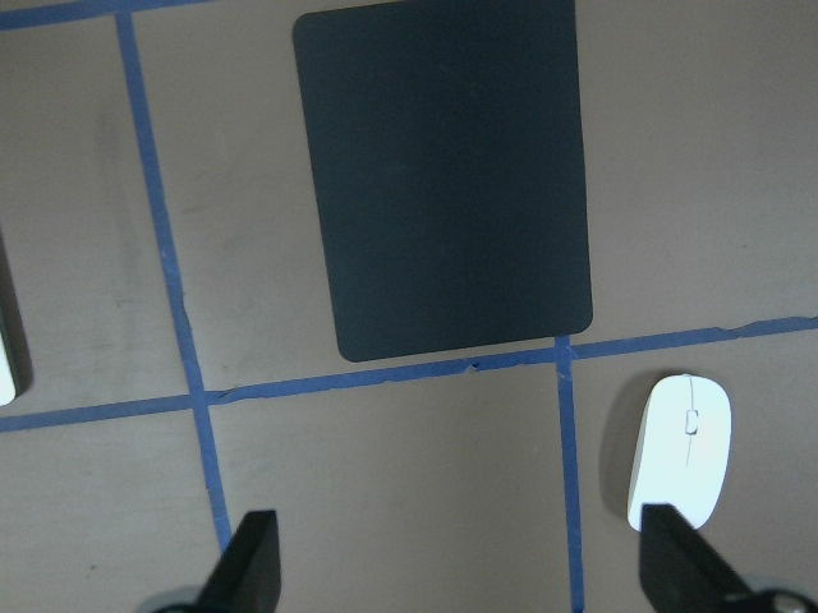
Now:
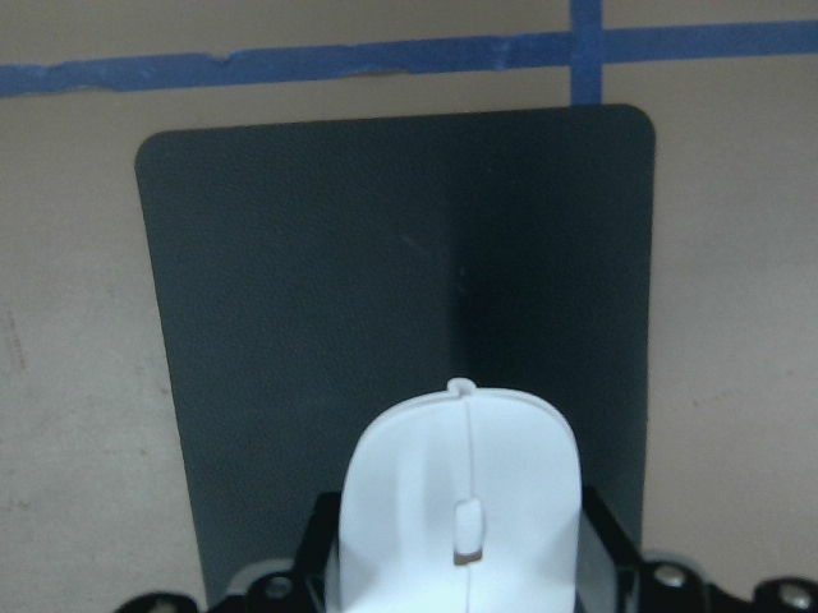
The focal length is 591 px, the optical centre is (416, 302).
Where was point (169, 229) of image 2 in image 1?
[307, 69]
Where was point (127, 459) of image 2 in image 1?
[284, 212]
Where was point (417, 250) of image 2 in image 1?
[445, 73]
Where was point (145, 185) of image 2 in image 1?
[294, 44]
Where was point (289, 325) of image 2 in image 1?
[375, 122]
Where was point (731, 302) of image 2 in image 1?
[625, 93]
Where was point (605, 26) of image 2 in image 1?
out of view
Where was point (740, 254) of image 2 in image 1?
[626, 65]
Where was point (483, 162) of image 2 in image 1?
[479, 20]
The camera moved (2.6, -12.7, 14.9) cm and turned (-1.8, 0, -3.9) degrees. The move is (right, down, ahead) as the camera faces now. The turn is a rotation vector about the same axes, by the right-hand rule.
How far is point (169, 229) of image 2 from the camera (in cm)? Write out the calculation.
Same point in image 1: (307, 69)
Lens distortion: small
With the camera's turn undone = (307, 69) rotated by (1.8, 0, 3.9) degrees = (323, 40)
Disparity in y = 40 − 229 = -189 px
Pixels from centre = 40 − 302 = -262 px
Depth = (focal length × move down − pixels from centre × move ahead) ÷ disparity = (591 × (-12.7) − (-262) × 14.9) ÷ (-189) = (-7505.7 − (-3903.8)) ÷ (-189) = -3601.9 ÷ (-189) = 19.1 cm
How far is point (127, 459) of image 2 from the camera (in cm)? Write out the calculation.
Same point in image 1: (284, 212)
Lens distortion: small
With the camera's turn undone = (284, 212) rotated by (1.8, 0, 3.9) degrees = (290, 184)
Disparity in y = 184 − 459 = -275 px
Pixels from centre = 184 − 302 = -118 px
Depth = (focal length × move down − pixels from centre × move ahead) ÷ disparity = (591 × (-12.7) − (-118) × 14.9) ÷ (-275) = (-7505.7 − (-1758.2)) ÷ (-275) = -5747.5 ÷ (-275) = 20.9 cm
